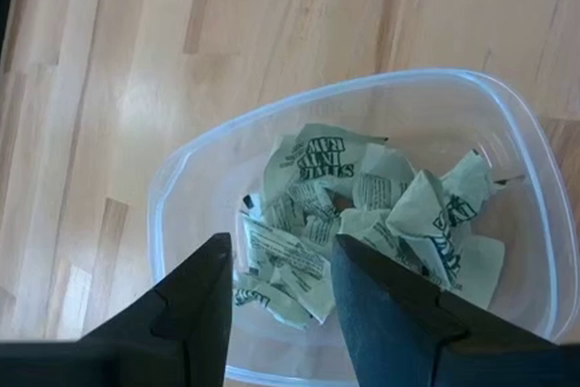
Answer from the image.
**Question:** What left-right shift would put the TCP in line with the bin near (540, 187) (cm)?
**Answer:** For the bin near (540, 187): 9.2 centimeters to the right.

**Question:** At what distance from the camera does the bin near (540, 187) appear (cm)?
**Answer:** The bin near (540, 187) sits about 14.7 centimeters away.

**Question:** If I want the jaws centered on the bin near (540, 187) vertically in the wrist view, how far up or down do I go (cm)?
**Answer:** A correction of 0.2 centimeters up.

